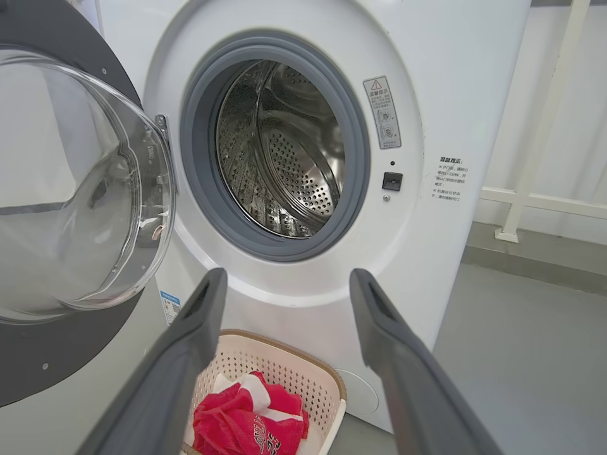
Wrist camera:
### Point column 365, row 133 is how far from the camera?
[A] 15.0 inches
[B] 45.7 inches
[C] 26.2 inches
[A] 15.0 inches

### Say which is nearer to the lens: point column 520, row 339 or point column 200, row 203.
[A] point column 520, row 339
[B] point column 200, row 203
[B] point column 200, row 203

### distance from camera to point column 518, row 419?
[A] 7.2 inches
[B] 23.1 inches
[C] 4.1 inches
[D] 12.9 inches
[B] 23.1 inches

